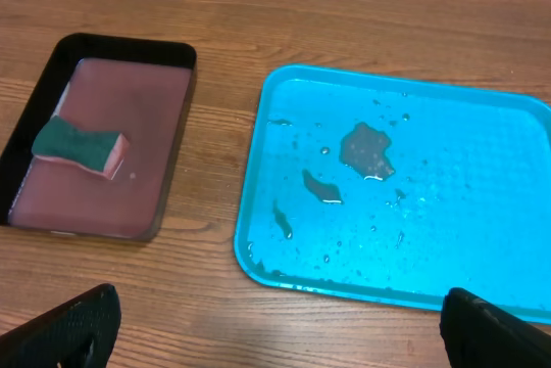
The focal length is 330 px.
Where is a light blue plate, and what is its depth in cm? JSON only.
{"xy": [485, 231], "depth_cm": 39.1}
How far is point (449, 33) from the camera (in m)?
0.53
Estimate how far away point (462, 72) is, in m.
0.49
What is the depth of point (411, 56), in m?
0.50
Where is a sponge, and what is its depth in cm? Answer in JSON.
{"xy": [90, 149], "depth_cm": 37.7}
